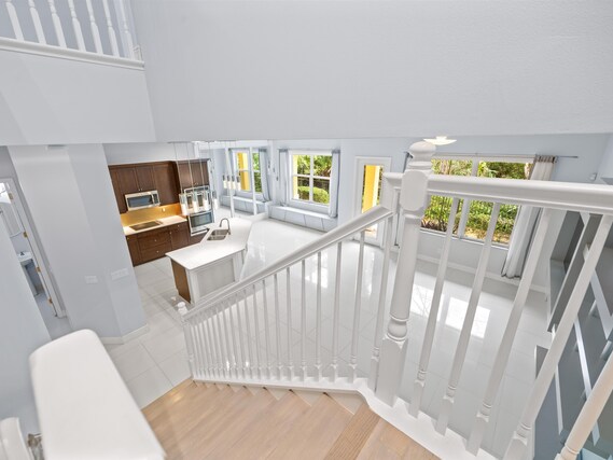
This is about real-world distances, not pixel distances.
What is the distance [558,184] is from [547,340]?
14.5ft

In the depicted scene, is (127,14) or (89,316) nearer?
(127,14)

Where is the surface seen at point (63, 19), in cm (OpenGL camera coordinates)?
(-264, 228, -275)

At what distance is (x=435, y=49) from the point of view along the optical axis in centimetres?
109

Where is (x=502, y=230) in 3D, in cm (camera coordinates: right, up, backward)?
(385, 0, -547)

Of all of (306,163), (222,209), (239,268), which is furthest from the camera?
(222,209)

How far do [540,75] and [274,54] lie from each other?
4.01 ft

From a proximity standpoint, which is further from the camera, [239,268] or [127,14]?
[239,268]

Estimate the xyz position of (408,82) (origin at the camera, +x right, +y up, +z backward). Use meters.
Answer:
(0.44, 0.64, -1.18)

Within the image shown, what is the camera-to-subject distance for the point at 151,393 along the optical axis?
3064 mm

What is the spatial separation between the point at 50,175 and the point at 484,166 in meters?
6.82

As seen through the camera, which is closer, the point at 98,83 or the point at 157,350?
the point at 98,83

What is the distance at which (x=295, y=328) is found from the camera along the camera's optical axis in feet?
13.3

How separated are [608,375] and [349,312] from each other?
3.78m

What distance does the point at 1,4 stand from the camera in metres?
2.48

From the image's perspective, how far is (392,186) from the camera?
1.06 metres

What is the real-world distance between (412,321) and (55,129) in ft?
14.9

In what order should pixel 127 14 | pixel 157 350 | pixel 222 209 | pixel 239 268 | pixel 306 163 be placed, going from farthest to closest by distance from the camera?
pixel 222 209 → pixel 306 163 → pixel 239 268 → pixel 157 350 → pixel 127 14

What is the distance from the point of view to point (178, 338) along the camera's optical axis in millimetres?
3902

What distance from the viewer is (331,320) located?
4151 mm

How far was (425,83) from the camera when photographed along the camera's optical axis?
115 cm

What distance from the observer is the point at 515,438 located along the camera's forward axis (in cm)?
94

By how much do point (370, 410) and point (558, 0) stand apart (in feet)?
5.61
